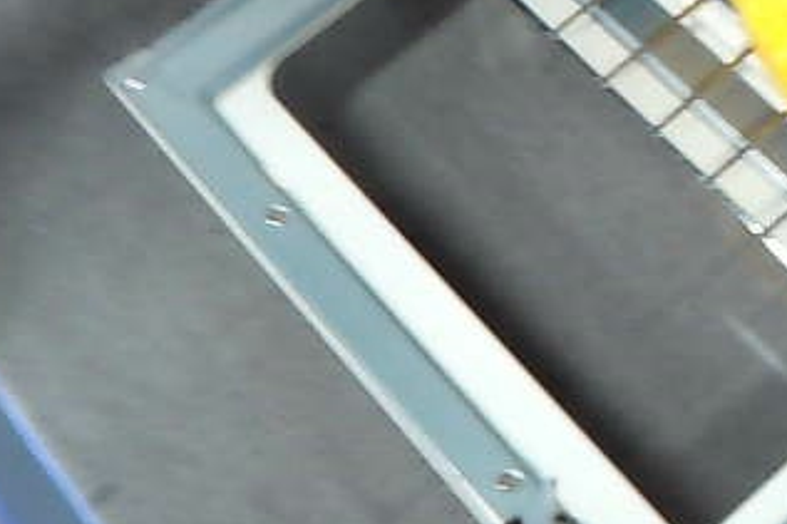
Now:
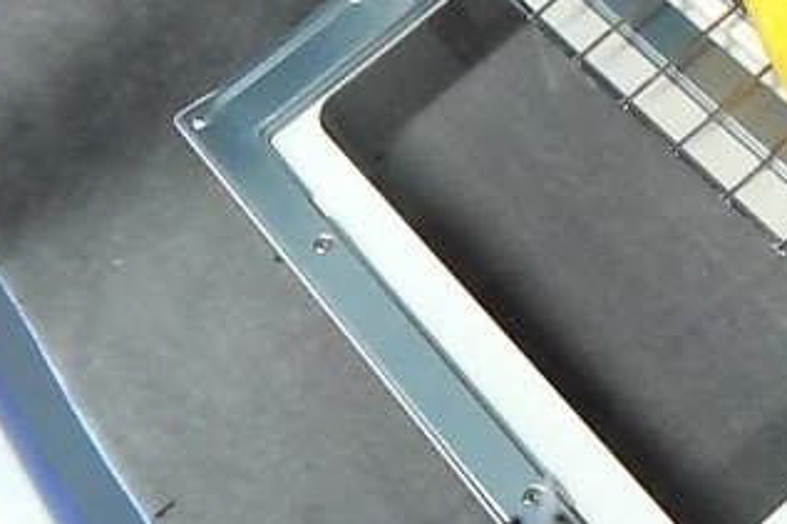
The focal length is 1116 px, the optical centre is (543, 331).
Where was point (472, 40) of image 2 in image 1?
[424, 9]
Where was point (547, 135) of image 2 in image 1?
[505, 109]
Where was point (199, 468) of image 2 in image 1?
[137, 452]
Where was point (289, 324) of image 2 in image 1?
[232, 299]
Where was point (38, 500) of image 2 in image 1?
out of view
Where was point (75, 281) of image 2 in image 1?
out of view
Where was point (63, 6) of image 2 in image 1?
out of view
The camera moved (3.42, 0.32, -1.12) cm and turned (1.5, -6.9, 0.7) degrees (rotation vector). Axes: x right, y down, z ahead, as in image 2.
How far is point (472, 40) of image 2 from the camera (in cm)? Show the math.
Match in image 1: (424, 9)
Lens distortion: small
With the camera's turn undone = (424, 9) rotated by (-1.5, 6.9, -0.7) degrees = (556, 43)
Shift in x = 556 − 472 = 84 px
Pixels from centre = 556 − 543 = 13 px
Depth = (focal length × move right − pixels from centre × move ahead) ÷ shift = (1116 × 3.42 − 13 × (-1.12)) ÷ 84 = (3816.72 − (-14.56)) ÷ 84 = 3831.28 ÷ 84 = 45.6 cm
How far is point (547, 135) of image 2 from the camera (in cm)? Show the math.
Match in image 1: (505, 109)
Lens distortion: small
With the camera's turn undone = (505, 109) rotated by (-1.5, 6.9, -0.7) degrees = (637, 138)
Shift in x = 637 − 547 = 90 px
Pixels from centre = 637 − 543 = 94 px
Depth = (focal length × move right − pixels from centre × move ahead) ÷ shift = (1116 × 3.42 − 94 × (-1.12)) ÷ 90 = (3816.72 − (-105.28)) ÷ 90 = 3922 ÷ 90 = 43.6 cm
